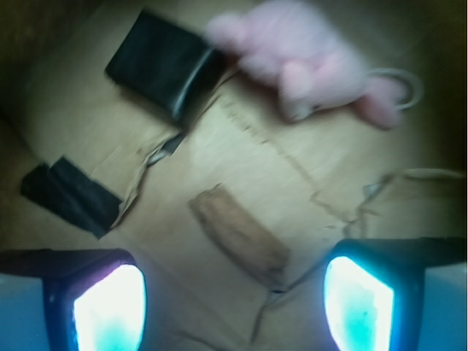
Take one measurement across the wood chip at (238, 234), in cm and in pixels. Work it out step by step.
Physical span ≈ 6.3 cm
Endpoints: (197, 194), (283, 276)
Apparent span = sqrt((283 - 197)^2 + (276 - 194)^2) = 119 px
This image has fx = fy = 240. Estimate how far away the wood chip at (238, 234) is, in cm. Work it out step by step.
Distance = focal length * physical span / apparent span = 240 * 6.3 / 119 = 12.7 cm
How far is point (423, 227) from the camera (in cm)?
12.5
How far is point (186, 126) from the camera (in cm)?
12.0
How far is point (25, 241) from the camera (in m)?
0.129
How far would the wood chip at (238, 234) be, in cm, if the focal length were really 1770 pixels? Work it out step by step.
Distance = focal length * physical span / apparent span = 1770 * 6.3 / 119 = 93.7 cm
